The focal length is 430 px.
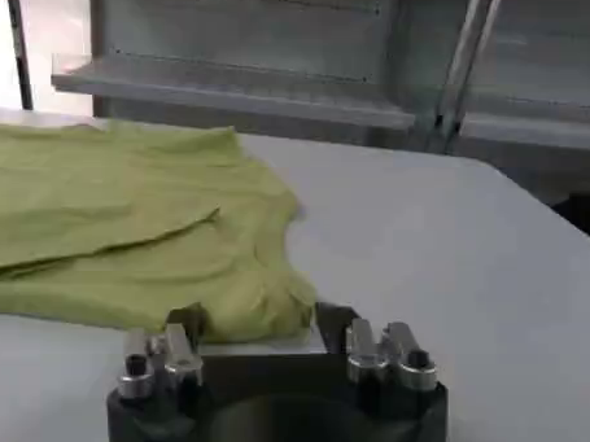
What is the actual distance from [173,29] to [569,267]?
128.9 centimetres

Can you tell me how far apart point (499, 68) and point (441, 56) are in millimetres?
249

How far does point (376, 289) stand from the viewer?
0.916 ft

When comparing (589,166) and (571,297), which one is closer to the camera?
(571,297)

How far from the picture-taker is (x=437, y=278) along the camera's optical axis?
0.304 m

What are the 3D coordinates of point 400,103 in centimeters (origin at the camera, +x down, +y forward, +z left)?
(-32.4, 121.8, -28.6)

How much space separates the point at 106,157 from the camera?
0.411 m

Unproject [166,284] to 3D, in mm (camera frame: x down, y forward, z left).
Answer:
(37, 246, 76)

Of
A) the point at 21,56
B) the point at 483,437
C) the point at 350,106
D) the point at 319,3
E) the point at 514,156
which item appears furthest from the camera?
the point at 514,156

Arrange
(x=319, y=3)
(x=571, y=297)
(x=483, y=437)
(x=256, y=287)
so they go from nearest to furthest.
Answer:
(x=483, y=437) < (x=256, y=287) < (x=571, y=297) < (x=319, y=3)

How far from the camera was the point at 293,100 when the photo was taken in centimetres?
107.4

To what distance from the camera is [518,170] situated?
5.073ft

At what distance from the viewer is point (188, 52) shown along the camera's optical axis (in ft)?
4.411

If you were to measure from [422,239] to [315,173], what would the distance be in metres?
0.144

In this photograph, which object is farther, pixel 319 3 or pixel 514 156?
pixel 514 156

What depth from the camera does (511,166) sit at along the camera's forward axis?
153.7 cm

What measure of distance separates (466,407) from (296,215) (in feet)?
0.640

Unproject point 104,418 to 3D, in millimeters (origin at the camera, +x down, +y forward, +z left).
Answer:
(80, 166, 77)

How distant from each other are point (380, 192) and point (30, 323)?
32.8cm

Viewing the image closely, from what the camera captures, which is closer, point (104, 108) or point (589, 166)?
point (104, 108)

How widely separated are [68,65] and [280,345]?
1142mm

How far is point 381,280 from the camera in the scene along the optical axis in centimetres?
29.0

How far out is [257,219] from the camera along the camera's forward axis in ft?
1.106
